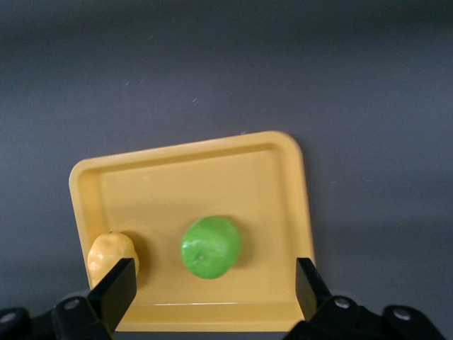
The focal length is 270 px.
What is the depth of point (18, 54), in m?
0.410
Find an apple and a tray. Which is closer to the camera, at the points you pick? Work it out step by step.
Apple: pixel (211, 240), depth ≈ 32.8 cm
Tray: pixel (145, 195), depth ≈ 40.0 cm
Depths: 32.8 < 40.0
Closer to the camera: apple
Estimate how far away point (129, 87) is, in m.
0.385
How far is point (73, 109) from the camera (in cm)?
40.5
